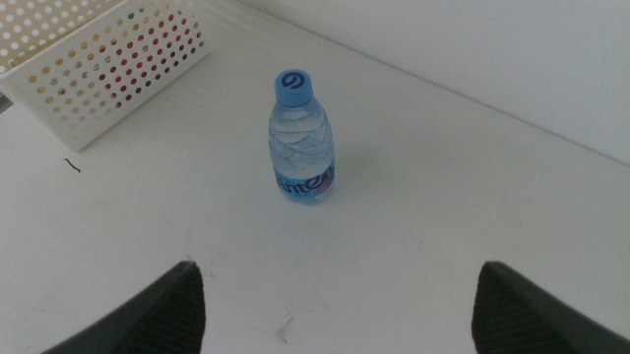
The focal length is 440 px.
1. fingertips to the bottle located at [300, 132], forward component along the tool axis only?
Projected onto the approach axis, the distance from the fingertips to the bottle located at [300, 132] comes to 29 cm.
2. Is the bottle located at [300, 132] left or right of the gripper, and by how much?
Centering the tool tip on the bottle located at [300, 132] calls for a sideways translation of 2 cm left.
